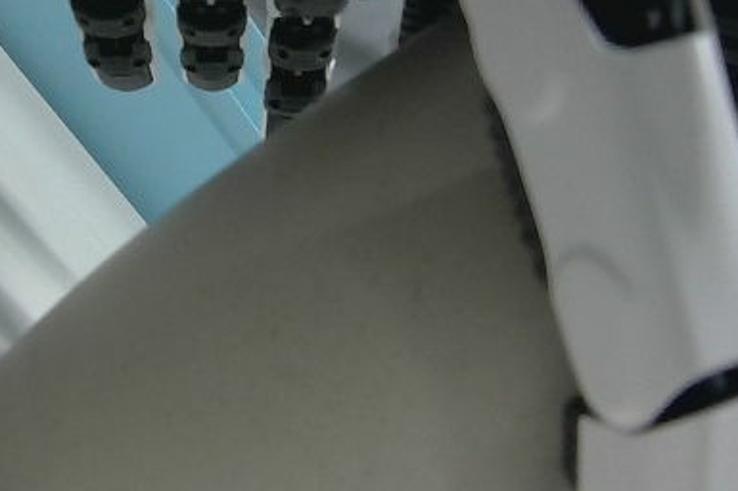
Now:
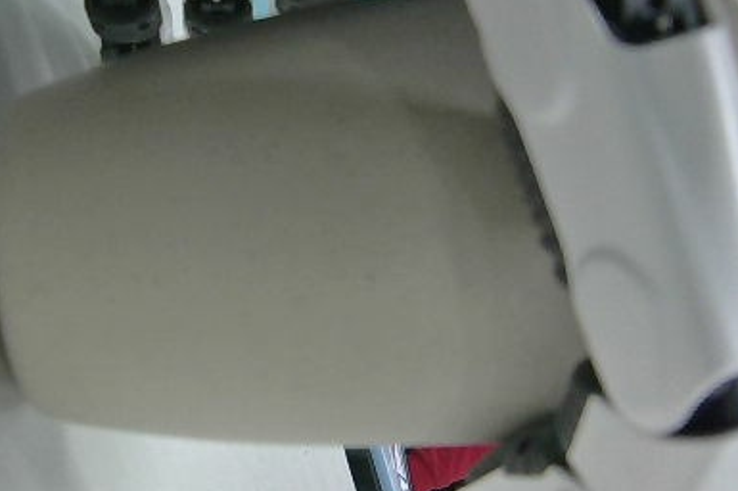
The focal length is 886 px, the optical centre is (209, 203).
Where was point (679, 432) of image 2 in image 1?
on the gripper
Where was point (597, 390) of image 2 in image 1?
on the gripper
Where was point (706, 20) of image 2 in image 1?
on the gripper
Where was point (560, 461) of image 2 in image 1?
on the gripper
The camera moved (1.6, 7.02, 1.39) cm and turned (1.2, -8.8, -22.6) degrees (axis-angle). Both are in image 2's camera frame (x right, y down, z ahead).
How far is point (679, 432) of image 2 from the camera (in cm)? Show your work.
Same point in image 1: it moves with the camera, so can't triangulate
Depth by eye ~ 8.0 cm
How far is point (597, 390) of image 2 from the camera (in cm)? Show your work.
Same point in image 1: it moves with the camera, so can't triangulate
Depth by eye ~ 8.6 cm
